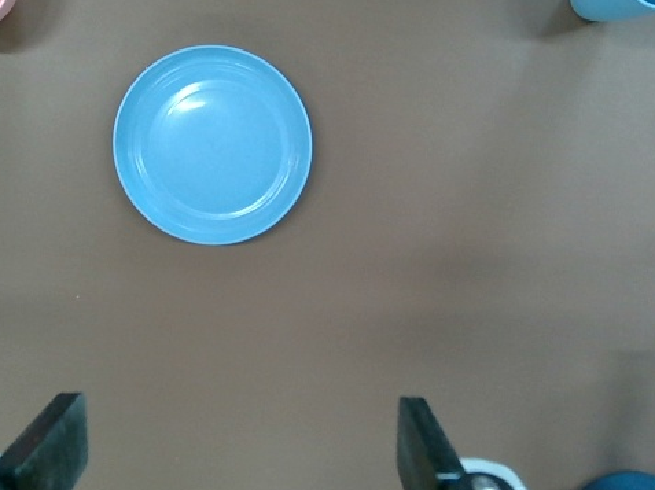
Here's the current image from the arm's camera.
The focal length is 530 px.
<question>The blue plate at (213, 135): lateral and vertical shift needed to align the TCP? Answer in inches.</question>
<answer>2.2 in left / 3.9 in up</answer>
<question>Advance the TCP 7.8 in along its approach direction: would it remain short of the blue plate? Yes or no?</question>
<answer>yes</answer>
